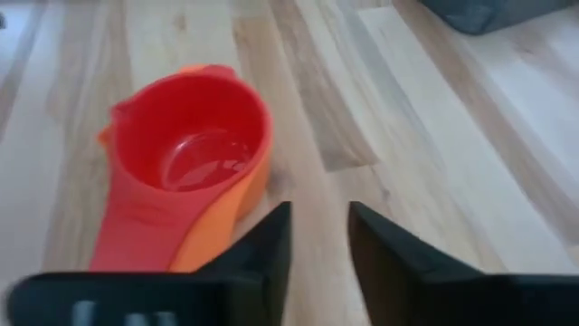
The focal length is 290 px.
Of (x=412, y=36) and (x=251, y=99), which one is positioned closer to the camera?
(x=251, y=99)

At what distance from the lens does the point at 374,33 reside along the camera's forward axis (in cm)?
28.9

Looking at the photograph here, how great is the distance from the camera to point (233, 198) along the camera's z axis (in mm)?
133

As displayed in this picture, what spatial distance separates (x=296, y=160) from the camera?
8.30 inches

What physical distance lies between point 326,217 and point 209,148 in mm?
91

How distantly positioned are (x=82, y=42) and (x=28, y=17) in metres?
0.069

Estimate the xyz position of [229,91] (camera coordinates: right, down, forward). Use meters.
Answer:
(-0.039, -0.045, 0.179)

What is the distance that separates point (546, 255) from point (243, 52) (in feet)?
0.890

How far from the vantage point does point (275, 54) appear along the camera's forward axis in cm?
26.8

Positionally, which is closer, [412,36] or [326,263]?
[326,263]

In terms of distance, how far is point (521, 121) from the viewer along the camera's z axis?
236mm

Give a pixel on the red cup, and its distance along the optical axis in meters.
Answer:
(195, 144), 0.200 meters

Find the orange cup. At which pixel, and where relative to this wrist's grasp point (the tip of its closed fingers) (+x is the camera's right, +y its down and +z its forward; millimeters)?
(226, 213), offset (-40, 3, 21)

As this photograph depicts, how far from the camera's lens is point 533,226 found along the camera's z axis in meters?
0.189

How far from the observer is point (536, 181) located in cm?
20.7

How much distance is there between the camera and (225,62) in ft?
0.857

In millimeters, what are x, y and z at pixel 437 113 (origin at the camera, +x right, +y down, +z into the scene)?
(117, -42, 238)

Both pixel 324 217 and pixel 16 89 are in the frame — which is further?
pixel 16 89

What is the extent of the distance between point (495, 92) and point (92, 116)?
0.332 m
